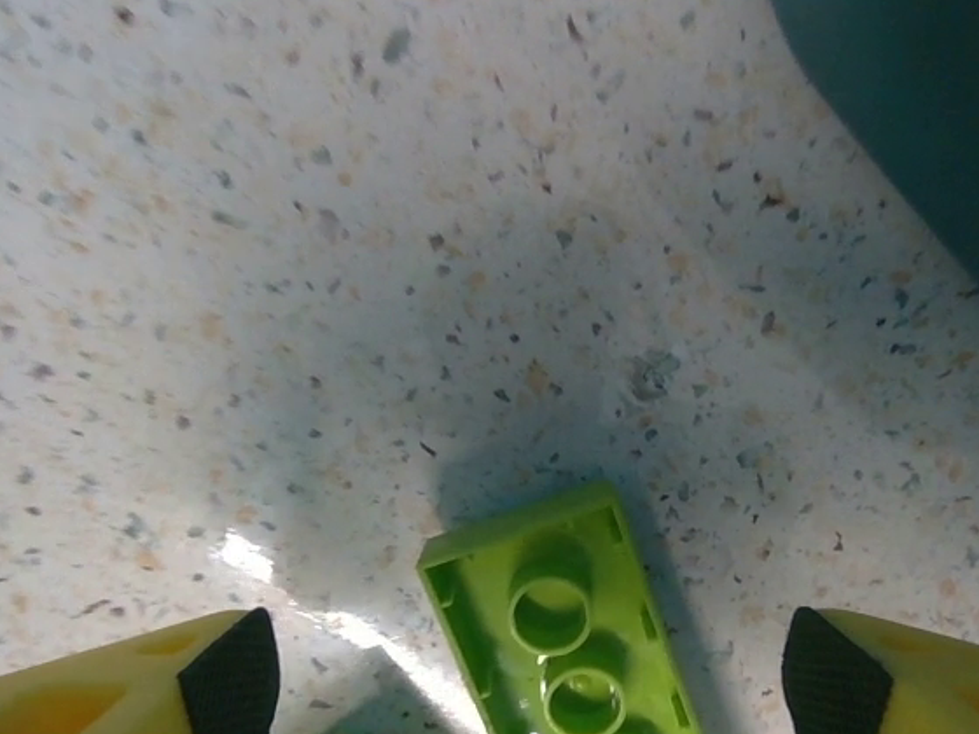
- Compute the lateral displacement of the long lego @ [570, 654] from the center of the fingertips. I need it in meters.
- Right 0.007 m.
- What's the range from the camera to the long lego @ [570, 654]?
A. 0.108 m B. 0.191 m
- A. 0.108 m
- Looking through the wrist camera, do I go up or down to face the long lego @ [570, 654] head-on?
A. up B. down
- B. down
